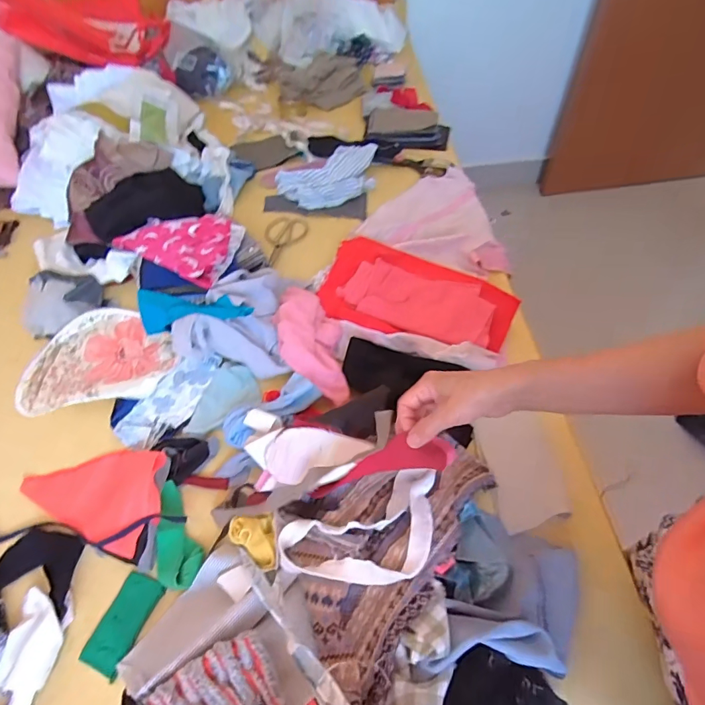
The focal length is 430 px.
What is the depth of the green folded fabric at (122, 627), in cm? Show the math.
Edges: (150, 576), (95, 670)
Real size ≈ 13.3 cm
Size in the image = sqrt((150 - 95)^2 + (670 - 576)^2) = 109 px
Distance from the camera = focal length * real size / size in the image = 430 * 13.3 / 109 = 52.5 cm
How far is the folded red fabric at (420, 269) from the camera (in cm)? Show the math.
Edges: (330, 271), (507, 334)
Real size ≈ 34.2 cm
Size in the image = sqrt((507 - 330)^2 + (334 - 271)^2) = 188 px
Distance from the camera = focal length * real size / size in the image = 430 * 34.2 / 188 = 78.2 cm
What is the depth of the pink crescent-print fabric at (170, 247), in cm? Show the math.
Edges: (117, 237), (216, 282)
Real size ≈ 20.9 cm
Size in the image = sqrt((216 - 117)^2 + (282 - 237)^2) = 109 px
Distance from the camera = focal length * real size / size in the image = 430 * 20.9 / 109 = 82.4 cm
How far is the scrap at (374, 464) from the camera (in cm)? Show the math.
Edges: (312, 492), (451, 461)
Real size ≈ 15.9 cm
Size in the image = sqrt((451 - 312)^2 + (492 - 461)^2) = 142 px
Distance from the camera = focal length * real size / size in the image = 430 * 15.9 / 142 = 48.1 cm
